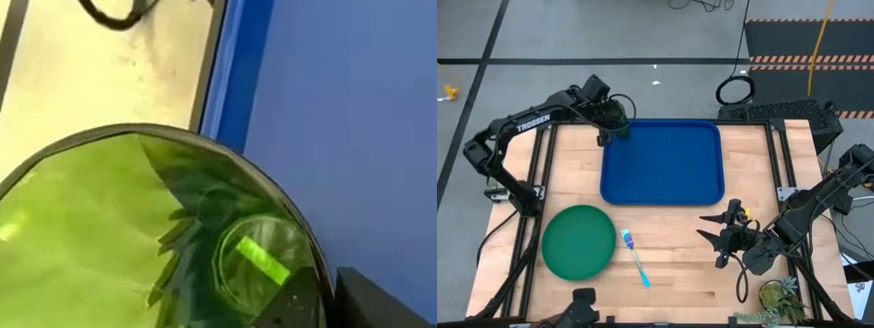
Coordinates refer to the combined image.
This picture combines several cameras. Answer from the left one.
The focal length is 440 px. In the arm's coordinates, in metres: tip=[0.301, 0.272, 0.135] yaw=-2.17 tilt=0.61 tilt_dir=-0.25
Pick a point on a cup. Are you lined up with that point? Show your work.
Cup: pixel (140, 260)
Going straight down, the gripper lands at: (365, 307)
Gap right in the image ~ -0.058 m
Gap up in the image ~ 0.012 m
Image right, in the arm's axes = (cos(yaw), sin(yaw)) = (cos(-2.17), sin(-2.17)) = (-0.564, -0.826)
Image up, in the arm's axes = (-sin(yaw), cos(yaw)) = (0.826, -0.564)
Move = gap right * image right + gap up * image up = -0.058 * (-0.564, -0.826) + 0.012 * (0.826, -0.564) = (0.043, 0.041) m
Target = tip + move = (0.301, 0.272) + (0.043, 0.041) = (0.344, 0.313) m
Length of the move = sqrt(0.043**2 + 0.041**2) = 0.059 m
Lined up (within 0.02 m)? 0.059 >= 0.02, so no
